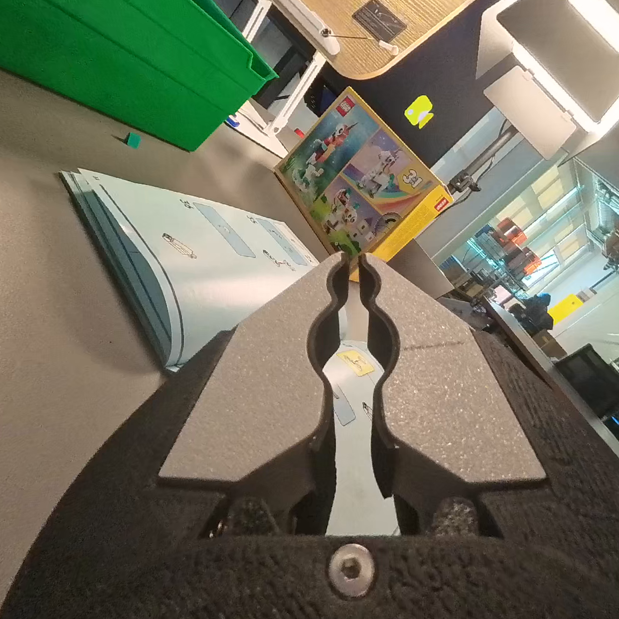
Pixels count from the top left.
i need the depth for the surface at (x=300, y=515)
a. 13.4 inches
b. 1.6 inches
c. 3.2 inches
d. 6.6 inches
d. 6.6 inches
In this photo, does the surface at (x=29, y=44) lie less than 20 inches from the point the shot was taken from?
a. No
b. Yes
b. Yes
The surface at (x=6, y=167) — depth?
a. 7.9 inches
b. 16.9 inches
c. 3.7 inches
a. 7.9 inches
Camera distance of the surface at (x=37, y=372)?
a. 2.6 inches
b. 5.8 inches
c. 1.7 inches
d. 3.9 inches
b. 5.8 inches
